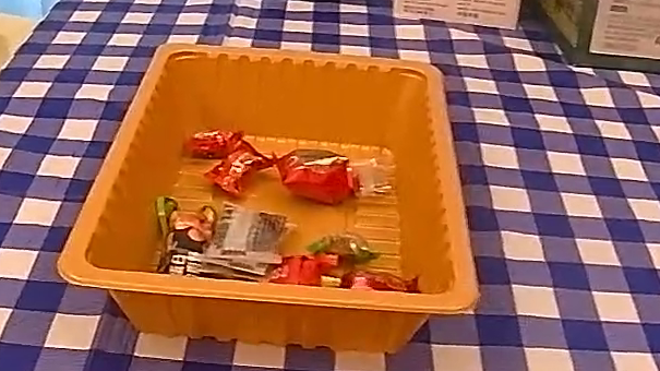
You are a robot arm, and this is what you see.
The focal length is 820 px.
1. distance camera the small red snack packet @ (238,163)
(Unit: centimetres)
56.4
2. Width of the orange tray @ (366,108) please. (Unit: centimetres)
21.4
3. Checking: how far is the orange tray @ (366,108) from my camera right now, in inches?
23.7
